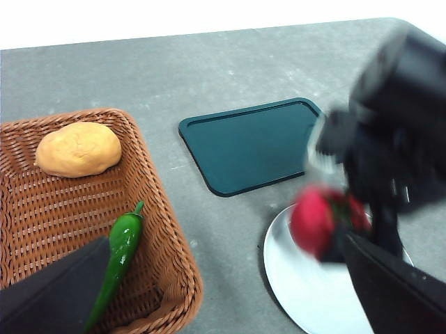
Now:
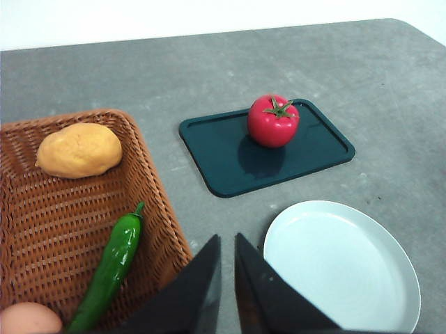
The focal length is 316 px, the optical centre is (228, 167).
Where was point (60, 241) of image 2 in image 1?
[59, 240]
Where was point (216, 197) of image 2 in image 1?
[216, 197]
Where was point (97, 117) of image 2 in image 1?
[97, 116]
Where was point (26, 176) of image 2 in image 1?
[24, 175]
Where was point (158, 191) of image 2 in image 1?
[158, 190]
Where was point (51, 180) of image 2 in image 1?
[49, 179]
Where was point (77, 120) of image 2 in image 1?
[76, 119]
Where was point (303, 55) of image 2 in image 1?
[303, 54]
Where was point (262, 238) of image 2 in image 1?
[262, 237]
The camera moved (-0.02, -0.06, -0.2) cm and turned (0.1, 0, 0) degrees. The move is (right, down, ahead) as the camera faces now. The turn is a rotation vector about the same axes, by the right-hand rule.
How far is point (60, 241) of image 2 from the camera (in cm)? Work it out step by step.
In image 1: (59, 240)
Lens distortion: small
Corrected for the turn = (59, 240) rotated by (-0.1, 0, 0) degrees = (59, 241)
Parallax in x = 59 - 60 = -1 px, too small to triangulate
Estimated depth ≈ 35.5 cm
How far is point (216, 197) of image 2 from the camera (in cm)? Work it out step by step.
In image 1: (216, 197)
Lens distortion: small
Corrected for the turn = (216, 197) rotated by (-0.1, 0, 0) degrees = (216, 198)
Parallax in y = 198 - 197 = 1 px, too small to triangulate
Estimated depth ≈ 43.9 cm
